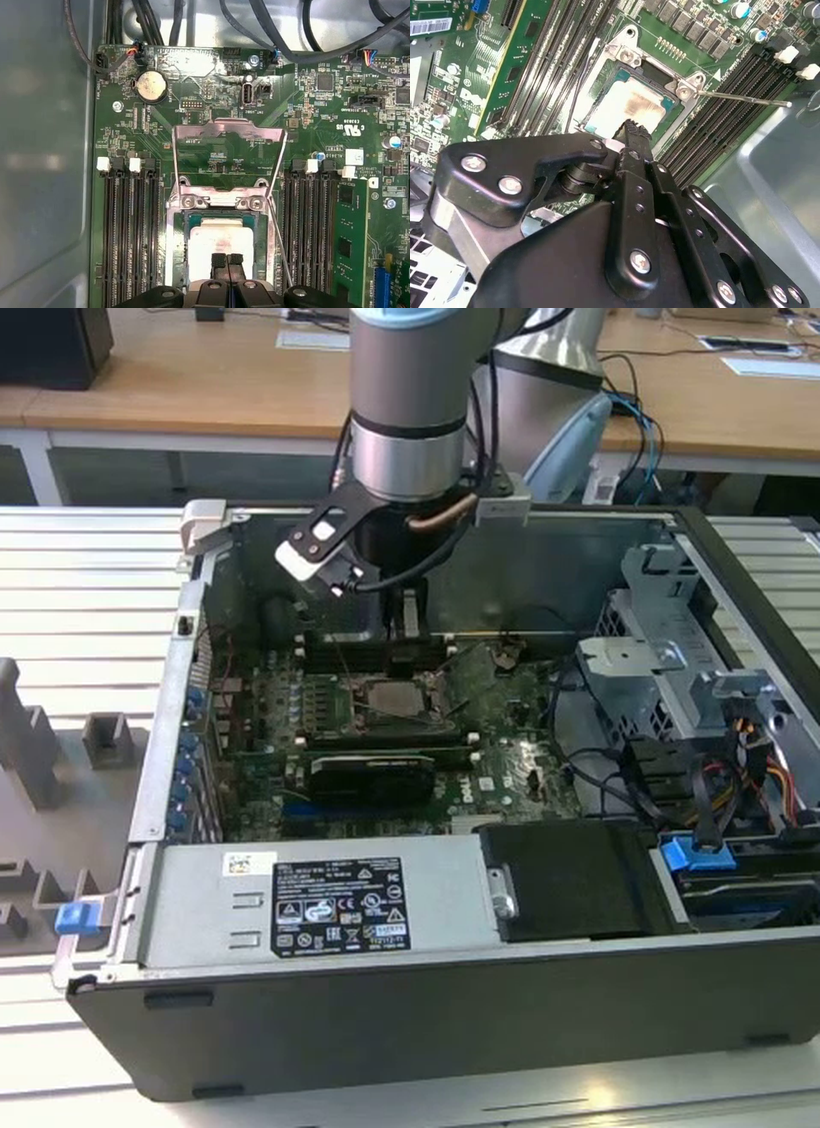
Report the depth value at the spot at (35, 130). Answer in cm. About 13.5 centimeters.
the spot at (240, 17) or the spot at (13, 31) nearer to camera The spot at (13, 31).
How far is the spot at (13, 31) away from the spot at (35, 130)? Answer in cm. About 4.3 centimeters.
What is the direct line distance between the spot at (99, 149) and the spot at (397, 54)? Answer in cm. About 23.3 centimeters.
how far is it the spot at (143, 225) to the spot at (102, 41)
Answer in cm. About 13.6 centimeters.
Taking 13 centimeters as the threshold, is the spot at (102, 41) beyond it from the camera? Yes.
